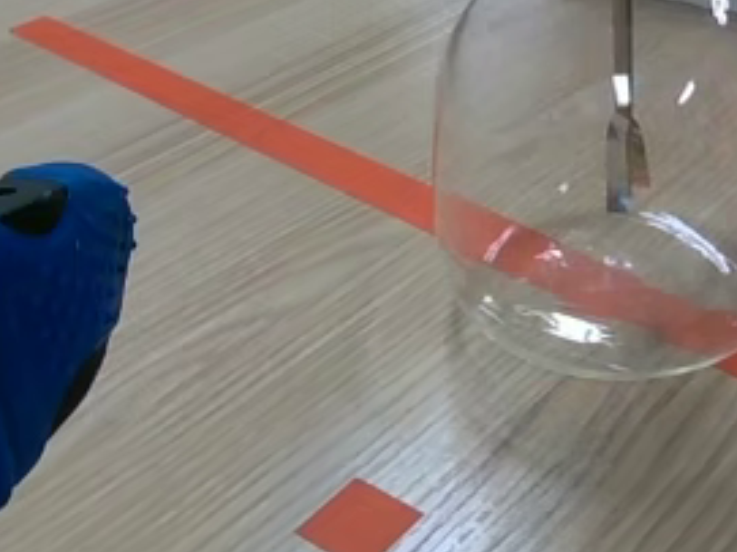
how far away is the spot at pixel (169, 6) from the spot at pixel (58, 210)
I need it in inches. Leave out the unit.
16.2

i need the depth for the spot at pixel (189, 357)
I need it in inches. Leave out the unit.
11.3

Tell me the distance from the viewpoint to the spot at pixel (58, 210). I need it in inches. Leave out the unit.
3.8

